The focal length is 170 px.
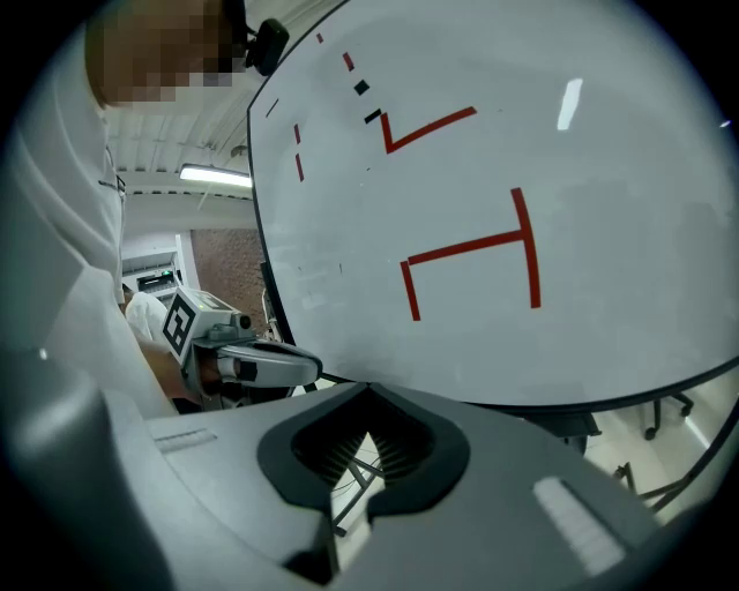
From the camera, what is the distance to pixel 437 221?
0.18 metres

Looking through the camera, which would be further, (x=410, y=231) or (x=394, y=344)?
(x=394, y=344)

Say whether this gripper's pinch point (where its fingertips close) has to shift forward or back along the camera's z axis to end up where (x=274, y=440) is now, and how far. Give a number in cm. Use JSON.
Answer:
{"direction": "back", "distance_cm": 6.5}

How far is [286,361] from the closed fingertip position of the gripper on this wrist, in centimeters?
8.5

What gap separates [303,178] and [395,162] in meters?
0.19

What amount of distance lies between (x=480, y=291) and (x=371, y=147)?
0.23 metres

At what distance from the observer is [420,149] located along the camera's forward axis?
0.544 ft

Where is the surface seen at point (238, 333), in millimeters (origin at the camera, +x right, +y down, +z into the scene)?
(-160, 47, 179)

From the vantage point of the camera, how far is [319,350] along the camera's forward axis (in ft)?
1.26

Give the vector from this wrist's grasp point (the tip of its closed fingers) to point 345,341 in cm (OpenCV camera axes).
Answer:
(-4.1, 3.6, 21.5)

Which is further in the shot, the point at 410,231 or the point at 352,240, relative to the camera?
the point at 352,240

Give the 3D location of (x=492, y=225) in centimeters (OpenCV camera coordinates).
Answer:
(12.4, -7.0, 15.2)

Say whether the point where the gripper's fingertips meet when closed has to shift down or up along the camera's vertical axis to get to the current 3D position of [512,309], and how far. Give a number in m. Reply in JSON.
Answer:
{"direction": "up", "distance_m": 0.036}

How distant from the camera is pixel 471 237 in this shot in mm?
167

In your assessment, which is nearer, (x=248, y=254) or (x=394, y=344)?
(x=394, y=344)

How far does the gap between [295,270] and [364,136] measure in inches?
11.00

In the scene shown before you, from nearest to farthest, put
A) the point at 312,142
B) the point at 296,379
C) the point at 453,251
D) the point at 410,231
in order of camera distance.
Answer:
the point at 296,379 < the point at 453,251 < the point at 410,231 < the point at 312,142

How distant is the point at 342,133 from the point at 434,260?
240mm

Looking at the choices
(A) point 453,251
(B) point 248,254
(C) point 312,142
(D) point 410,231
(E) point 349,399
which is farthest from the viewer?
(B) point 248,254

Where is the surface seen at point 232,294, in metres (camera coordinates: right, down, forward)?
(-2.879, 0.023, 3.083)

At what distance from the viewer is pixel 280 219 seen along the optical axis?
1.137ft

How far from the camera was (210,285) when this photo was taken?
302.9 centimetres

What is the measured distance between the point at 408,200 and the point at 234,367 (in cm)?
26.1

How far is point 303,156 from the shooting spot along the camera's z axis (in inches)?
10.45

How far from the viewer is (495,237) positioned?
15.3 centimetres

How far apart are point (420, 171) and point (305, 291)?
0.30 metres

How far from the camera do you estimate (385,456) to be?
0.268 feet
